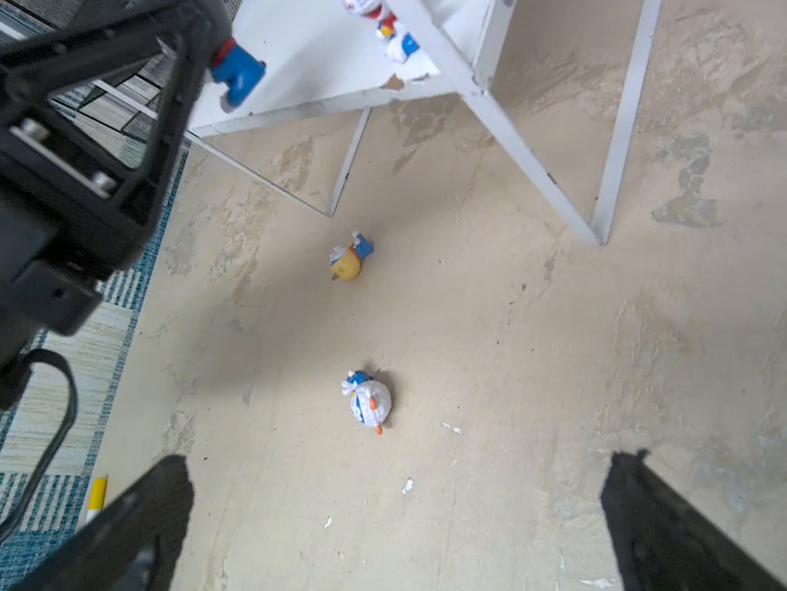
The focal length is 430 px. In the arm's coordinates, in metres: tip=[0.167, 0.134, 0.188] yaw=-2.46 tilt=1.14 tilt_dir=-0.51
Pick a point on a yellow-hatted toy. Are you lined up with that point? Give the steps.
Yellow-hatted toy: at (349, 261)
Where the gripper would land if it went straight down: (619, 499)
Gap right in the picture ≈ -0.179 m
Gap up in the picture ≈ 0.180 m
Picture right, in the arm's axes = (cos(yaw), sin(yaw)) = (cos(-2.46), sin(-2.46)) = (-0.777, -0.630)
Picture up, in the arm's axes = (-sin(yaw), cos(yaw)) = (0.630, -0.777)
Move = gap right * picture right + gap up * picture up = -0.179 * (-0.777, -0.630) + 0.180 * (0.630, -0.777) = (0.252, -0.027) m
Target = tip + move = (0.167, 0.134) + (0.252, -0.027) = (0.419, 0.107) m
Length of the move = sqrt(0.252^2 + (-0.027)^2) = 0.253 m
Lined up (within 0.02 m)? 0.253 >= 0.02, so no
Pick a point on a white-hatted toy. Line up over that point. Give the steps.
White-hatted toy: at (368, 400)
Where the gripper would land if it went straight down: (619, 499)
Gap right in the picture ≈ -0.147 m
Gap up in the picture ≈ 0.061 m
Picture right, in the arm's axes = (cos(yaw), sin(yaw)) = (cos(-2.46), sin(-2.46)) = (-0.777, -0.630)
Picture up, in the arm's axes = (-sin(yaw), cos(yaw)) = (0.630, -0.777)
Move = gap right * picture right + gap up * picture up = -0.147 * (-0.777, -0.630) + 0.061 * (0.630, -0.777) = (0.153, 0.045) m
Target = tip + move = (0.167, 0.134) + (0.153, 0.045) = (0.320, 0.179) m
Length of the move = sqrt(0.153^2 + 0.045^2) = 0.159 m
Lined up to begin with (within 0.02 m)? 0.159 >= 0.02, so no
